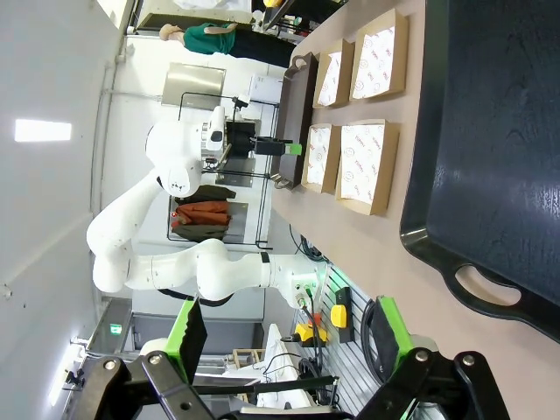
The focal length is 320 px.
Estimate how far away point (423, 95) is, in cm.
34.6
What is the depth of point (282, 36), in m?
2.882
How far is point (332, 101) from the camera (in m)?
0.628
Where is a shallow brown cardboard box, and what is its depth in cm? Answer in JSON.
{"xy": [378, 207], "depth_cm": 46.7}
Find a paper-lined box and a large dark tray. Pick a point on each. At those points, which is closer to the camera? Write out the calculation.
Paper-lined box: at (324, 139), depth ≈ 66.0 cm
Large dark tray: at (483, 201), depth ≈ 27.9 cm
Compare the depths: 27.9 < 66.0
Closer to the camera: large dark tray
